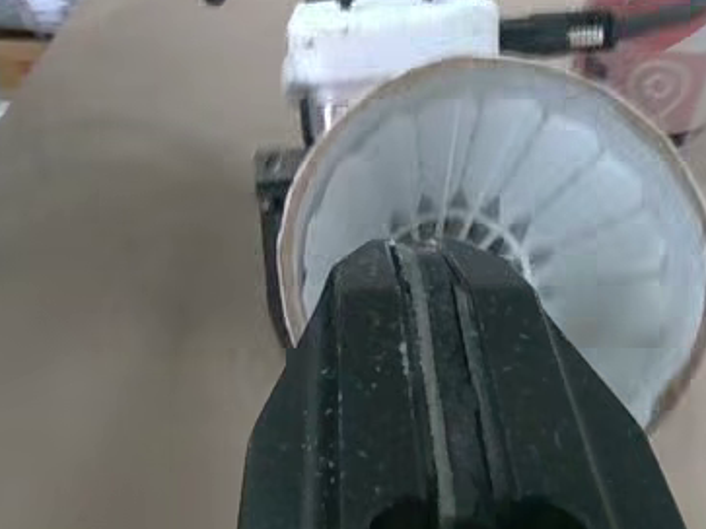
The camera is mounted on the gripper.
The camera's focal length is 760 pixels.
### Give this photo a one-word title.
Reaching

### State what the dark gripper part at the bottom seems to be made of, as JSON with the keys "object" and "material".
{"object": "gripper part", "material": "plastic"}

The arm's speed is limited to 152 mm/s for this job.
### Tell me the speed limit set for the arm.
152 mm/s

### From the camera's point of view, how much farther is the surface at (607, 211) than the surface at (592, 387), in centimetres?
around 9.7 centimeters

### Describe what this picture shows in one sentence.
A dark, grooved gripper reaches over a round, pale, ribbed object with a brownish rim, with a white block and a black cable behind it on a beige surface.

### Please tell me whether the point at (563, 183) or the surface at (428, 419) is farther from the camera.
the point at (563, 183)

